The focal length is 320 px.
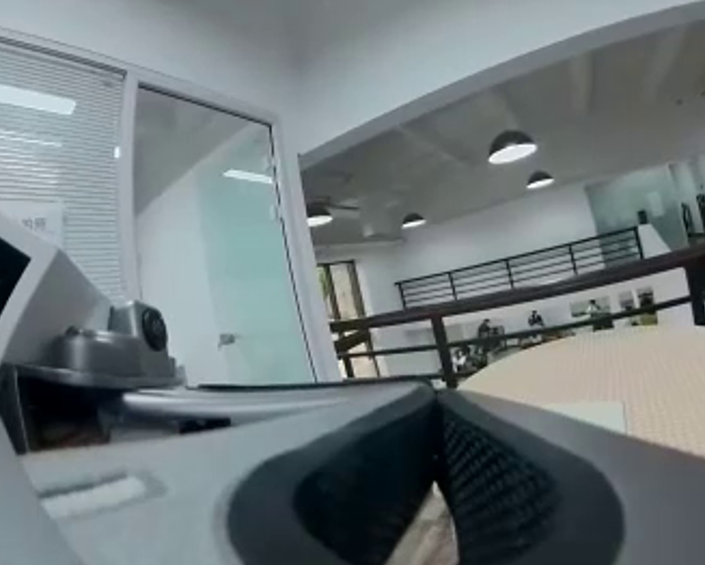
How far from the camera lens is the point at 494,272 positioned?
23.841ft

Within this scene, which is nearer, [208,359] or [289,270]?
[208,359]

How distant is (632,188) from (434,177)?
487.7 cm

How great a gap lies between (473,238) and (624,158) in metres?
4.057

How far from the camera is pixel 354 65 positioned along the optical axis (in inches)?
77.02

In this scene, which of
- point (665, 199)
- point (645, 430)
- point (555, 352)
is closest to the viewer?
point (645, 430)

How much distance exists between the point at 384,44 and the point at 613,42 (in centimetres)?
143.8

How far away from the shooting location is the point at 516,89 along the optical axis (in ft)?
13.800

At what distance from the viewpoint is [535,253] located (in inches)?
262.95

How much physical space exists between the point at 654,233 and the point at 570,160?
2.475 metres

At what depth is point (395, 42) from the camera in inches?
68.71

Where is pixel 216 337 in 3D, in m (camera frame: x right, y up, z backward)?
(-0.720, -0.297, -1.756)

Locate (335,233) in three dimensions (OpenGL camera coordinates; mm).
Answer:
(-343, 908, -6213)

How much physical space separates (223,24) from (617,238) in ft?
26.172

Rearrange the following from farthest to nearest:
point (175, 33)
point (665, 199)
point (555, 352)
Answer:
point (665, 199), point (175, 33), point (555, 352)

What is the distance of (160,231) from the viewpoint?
156.4cm

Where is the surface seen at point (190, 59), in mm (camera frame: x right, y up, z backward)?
(-1020, 1233, -1619)

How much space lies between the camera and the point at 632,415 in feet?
1.866

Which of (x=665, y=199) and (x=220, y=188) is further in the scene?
(x=665, y=199)

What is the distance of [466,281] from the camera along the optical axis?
768.8 centimetres

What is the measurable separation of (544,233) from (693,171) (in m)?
4.008

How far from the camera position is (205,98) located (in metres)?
1.683

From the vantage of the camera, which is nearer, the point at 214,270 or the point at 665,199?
the point at 214,270
